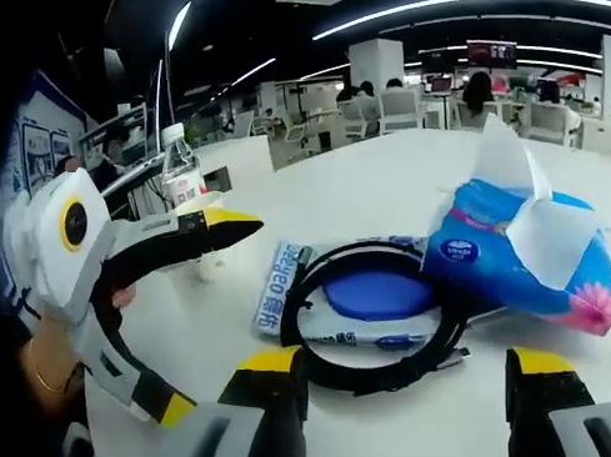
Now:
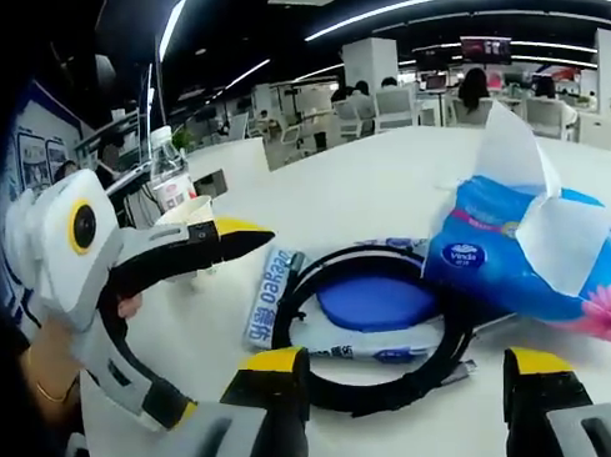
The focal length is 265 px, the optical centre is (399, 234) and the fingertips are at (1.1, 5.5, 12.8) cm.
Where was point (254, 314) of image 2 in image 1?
[263, 303]
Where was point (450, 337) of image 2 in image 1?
[445, 326]
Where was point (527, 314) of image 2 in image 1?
[518, 307]
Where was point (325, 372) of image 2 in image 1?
[330, 356]
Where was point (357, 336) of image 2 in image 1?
[360, 324]
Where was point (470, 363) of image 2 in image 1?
[464, 351]
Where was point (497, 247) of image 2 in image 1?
[491, 244]
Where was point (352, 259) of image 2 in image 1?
[357, 254]
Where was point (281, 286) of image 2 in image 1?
[290, 278]
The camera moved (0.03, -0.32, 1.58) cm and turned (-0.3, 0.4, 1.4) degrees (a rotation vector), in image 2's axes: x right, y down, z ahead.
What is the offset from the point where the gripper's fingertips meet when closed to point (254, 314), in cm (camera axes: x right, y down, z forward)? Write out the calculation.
Same point in image 1: (263, 303)
Lens distortion: too large to triangulate
Depth ~ 17.0 cm
Right of the camera ~ -10.9 cm
Down from the camera ~ 6.0 cm
From the fingertips = (right, down, depth) - fingertips = (-10.9, 6.0, 17.0) - (1.1, 5.5, 12.8) = (-12.0, 0.5, 4.2) cm
Between the fingers? no
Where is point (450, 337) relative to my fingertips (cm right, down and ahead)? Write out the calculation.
Same point in image 1: (445, 326)
Lens distortion: too large to triangulate
Depth ~ 14.2 cm
Right of the camera ~ 2.9 cm
Down from the camera ~ 6.0 cm
From the fingertips = (right, down, depth) - fingertips = (2.9, 6.0, 14.2) - (1.1, 5.5, 12.8) = (1.8, 0.5, 1.4) cm
Between the fingers? maybe
